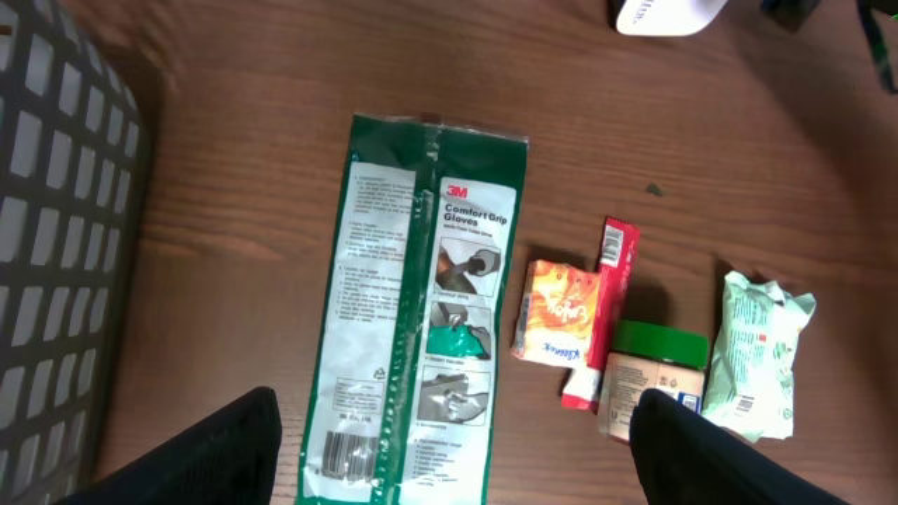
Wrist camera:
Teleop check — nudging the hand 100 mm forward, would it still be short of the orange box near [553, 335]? Yes.
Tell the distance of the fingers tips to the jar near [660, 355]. 26.0 cm.
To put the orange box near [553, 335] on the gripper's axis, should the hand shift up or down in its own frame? Down.
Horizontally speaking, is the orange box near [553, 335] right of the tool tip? Yes.
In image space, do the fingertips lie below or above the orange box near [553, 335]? Below.
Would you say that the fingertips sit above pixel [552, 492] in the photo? Yes.
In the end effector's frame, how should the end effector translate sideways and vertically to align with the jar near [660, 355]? 14.2 cm right; 12.7 cm down.
